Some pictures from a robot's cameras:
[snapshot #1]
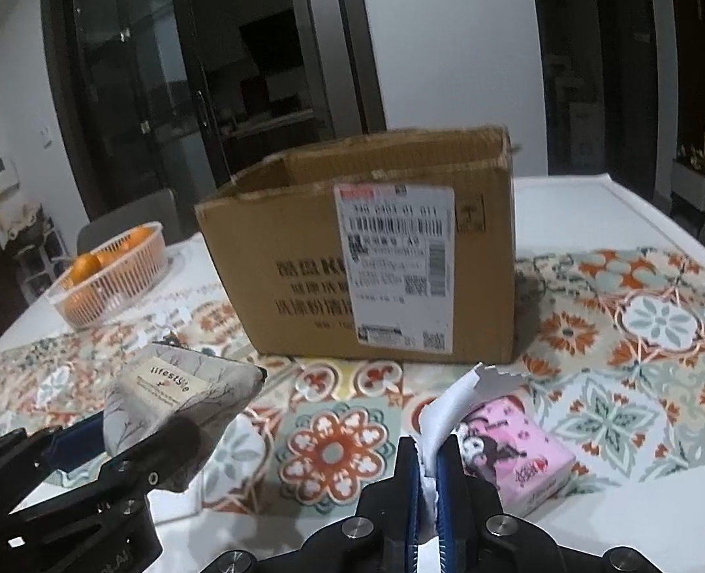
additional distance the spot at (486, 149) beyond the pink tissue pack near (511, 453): 6 inches
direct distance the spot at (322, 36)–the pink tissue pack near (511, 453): 66 inches
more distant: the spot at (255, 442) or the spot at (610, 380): the spot at (255, 442)
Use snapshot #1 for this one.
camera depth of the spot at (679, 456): 7 inches
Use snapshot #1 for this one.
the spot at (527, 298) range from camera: 14 inches
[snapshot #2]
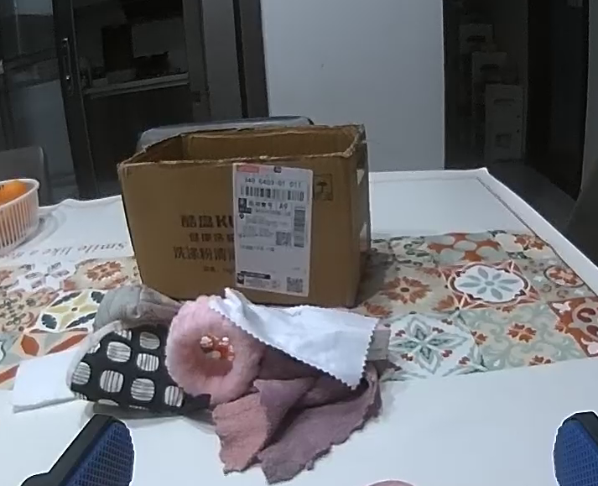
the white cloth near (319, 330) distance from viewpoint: 15 inches
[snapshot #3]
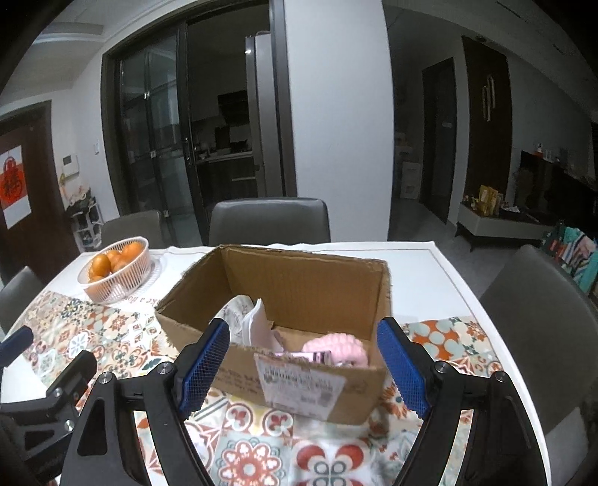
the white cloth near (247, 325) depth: 9 inches
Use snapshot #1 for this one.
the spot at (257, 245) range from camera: 12 inches
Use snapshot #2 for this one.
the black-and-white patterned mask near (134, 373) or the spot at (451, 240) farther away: the spot at (451, 240)
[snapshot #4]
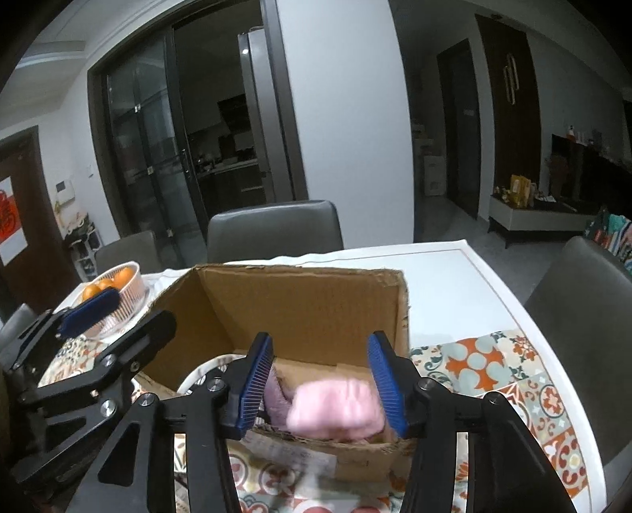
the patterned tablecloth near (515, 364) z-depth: 9 inches
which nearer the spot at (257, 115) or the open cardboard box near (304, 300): the open cardboard box near (304, 300)
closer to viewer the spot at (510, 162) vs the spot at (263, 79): the spot at (263, 79)
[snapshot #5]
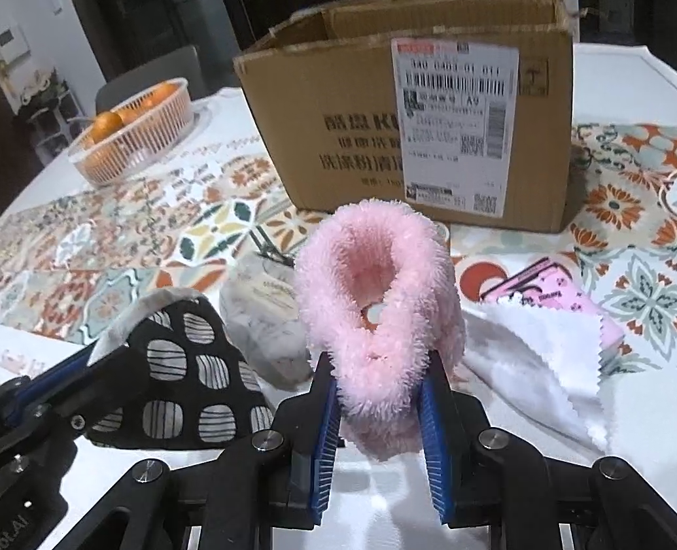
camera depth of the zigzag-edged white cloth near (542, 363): 7 inches
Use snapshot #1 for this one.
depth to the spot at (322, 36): 56 inches
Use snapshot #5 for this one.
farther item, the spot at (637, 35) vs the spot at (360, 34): the spot at (637, 35)
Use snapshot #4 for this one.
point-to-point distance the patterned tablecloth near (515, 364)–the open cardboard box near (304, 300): 12 inches
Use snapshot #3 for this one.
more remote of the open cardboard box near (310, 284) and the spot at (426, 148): the spot at (426, 148)
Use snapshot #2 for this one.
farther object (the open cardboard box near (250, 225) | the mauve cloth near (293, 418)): the open cardboard box
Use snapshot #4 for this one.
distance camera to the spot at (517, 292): 50 inches
